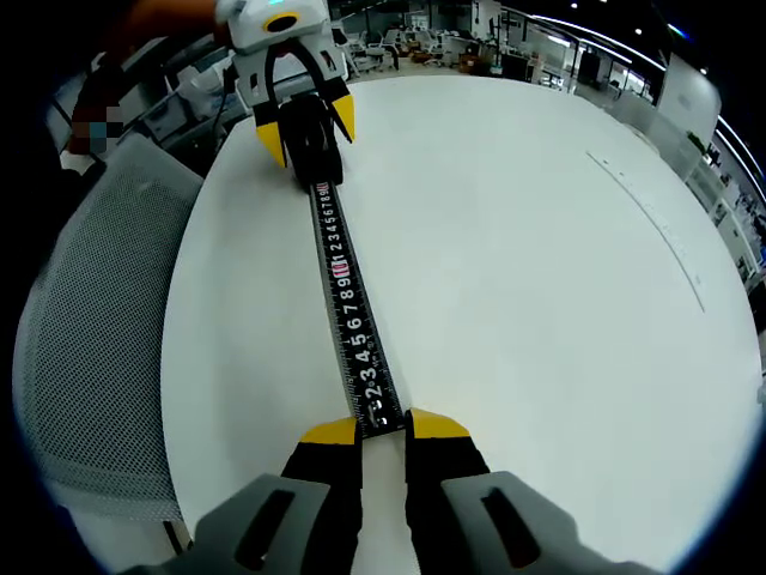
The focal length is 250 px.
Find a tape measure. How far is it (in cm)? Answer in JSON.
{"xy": [371, 392], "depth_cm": 12.3}
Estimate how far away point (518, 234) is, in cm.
18.0
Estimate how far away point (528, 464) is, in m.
0.104
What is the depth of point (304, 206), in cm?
21.2
